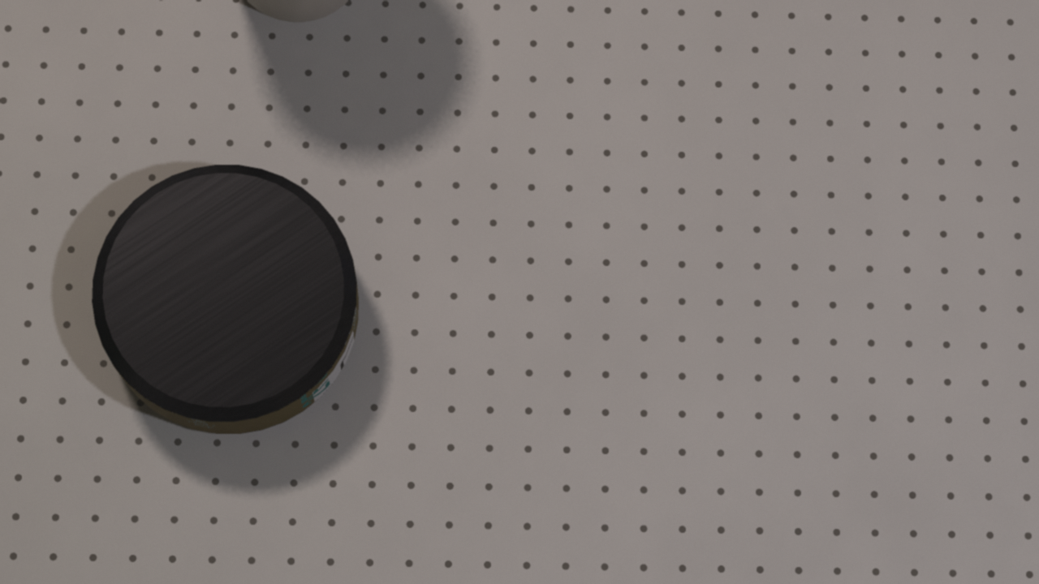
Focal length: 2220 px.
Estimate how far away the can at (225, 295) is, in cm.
72.1
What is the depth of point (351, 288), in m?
0.717
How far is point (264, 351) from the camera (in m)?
0.708
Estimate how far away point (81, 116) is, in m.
0.758
